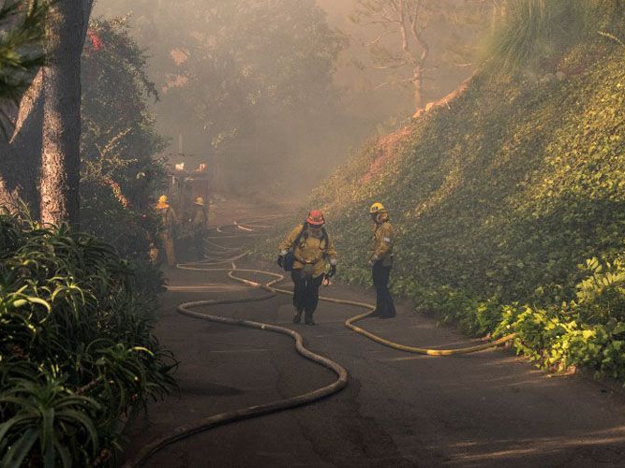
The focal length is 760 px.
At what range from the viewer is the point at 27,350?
5.44 meters

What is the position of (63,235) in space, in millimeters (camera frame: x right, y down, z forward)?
(-2685, 15, 8193)

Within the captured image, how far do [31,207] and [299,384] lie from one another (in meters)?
6.61

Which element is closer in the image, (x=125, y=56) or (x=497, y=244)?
(x=497, y=244)

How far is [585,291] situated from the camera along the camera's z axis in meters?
10.6

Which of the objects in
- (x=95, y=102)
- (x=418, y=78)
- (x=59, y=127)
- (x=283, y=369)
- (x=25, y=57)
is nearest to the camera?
(x=25, y=57)

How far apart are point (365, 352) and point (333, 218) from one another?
1495 cm

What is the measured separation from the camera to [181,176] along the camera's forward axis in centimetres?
2783

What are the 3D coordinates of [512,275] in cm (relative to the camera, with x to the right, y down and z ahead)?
(356, 74, 1367)

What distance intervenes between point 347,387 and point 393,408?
0.92 meters

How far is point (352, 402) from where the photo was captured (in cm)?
827

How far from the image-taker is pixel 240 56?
51160 mm

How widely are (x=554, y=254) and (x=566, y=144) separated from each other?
16.3ft

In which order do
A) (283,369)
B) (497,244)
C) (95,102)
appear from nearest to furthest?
1. (283,369)
2. (497,244)
3. (95,102)

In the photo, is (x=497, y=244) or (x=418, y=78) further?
(x=418, y=78)

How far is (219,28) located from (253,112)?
350 inches

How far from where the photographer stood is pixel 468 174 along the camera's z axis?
2049cm

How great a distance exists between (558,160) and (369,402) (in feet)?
35.0

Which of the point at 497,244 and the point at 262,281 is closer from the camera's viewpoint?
the point at 497,244

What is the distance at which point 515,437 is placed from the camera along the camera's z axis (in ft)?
23.3

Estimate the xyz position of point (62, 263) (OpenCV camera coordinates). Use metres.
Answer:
(-2.45, 0.29, 7.45)

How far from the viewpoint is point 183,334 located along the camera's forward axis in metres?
12.1

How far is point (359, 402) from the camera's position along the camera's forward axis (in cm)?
827
